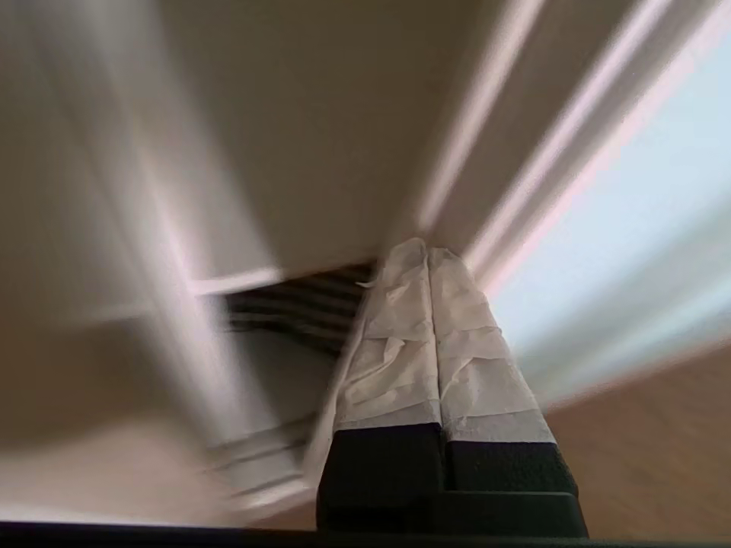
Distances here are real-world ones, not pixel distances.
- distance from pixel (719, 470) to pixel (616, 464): 8.2 inches
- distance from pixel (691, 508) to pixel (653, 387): 8.4 inches
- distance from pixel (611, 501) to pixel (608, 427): 5.0 inches
